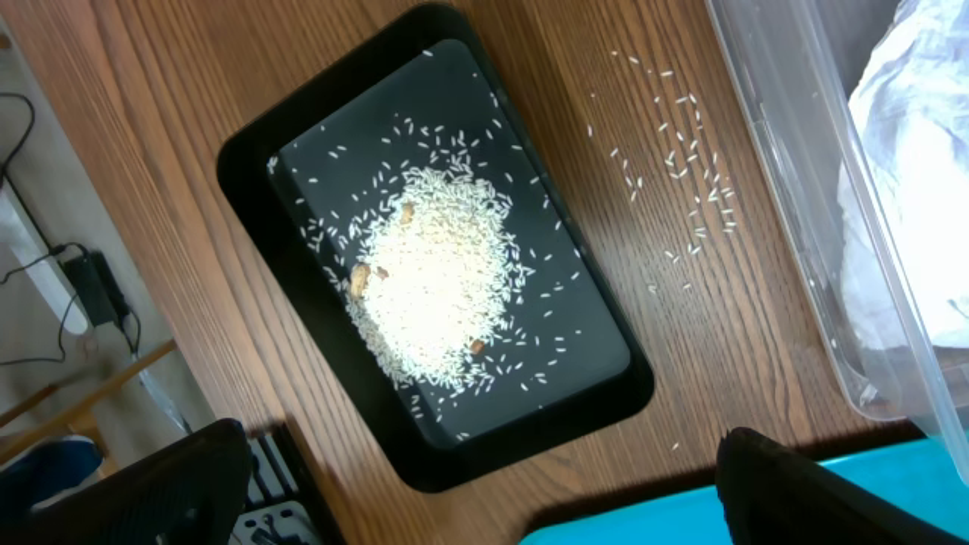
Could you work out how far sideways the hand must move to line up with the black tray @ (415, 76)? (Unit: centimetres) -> Should be 5 cm to the left.
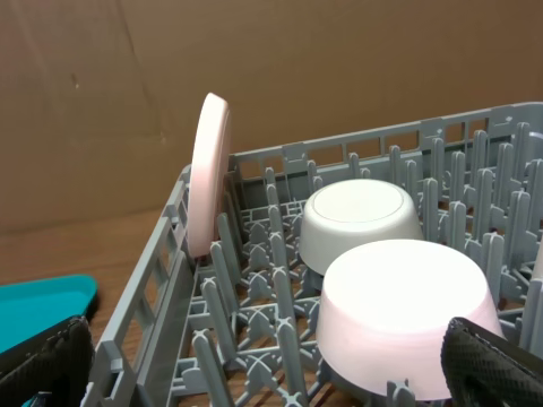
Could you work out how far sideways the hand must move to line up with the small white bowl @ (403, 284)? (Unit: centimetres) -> Should be 8 cm to the right.
